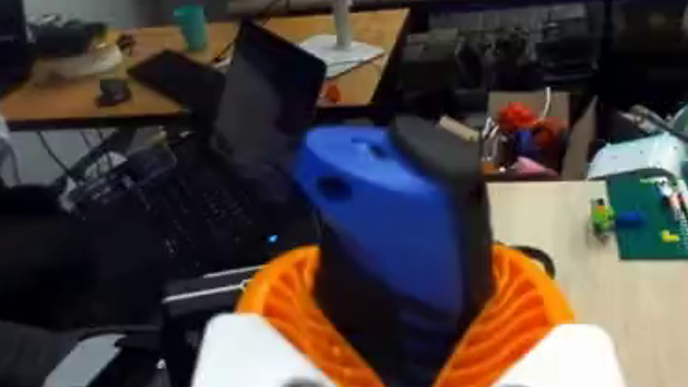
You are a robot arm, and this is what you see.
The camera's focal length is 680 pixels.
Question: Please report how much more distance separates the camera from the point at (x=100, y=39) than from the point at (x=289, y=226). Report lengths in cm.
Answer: Something like 98 cm.

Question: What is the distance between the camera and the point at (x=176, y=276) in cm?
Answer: The point at (x=176, y=276) sits about 83 cm away.

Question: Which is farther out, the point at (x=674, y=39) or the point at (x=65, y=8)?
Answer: The point at (x=65, y=8) lies farther out.

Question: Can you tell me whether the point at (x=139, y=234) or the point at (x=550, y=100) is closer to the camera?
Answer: The point at (x=139, y=234), I think.

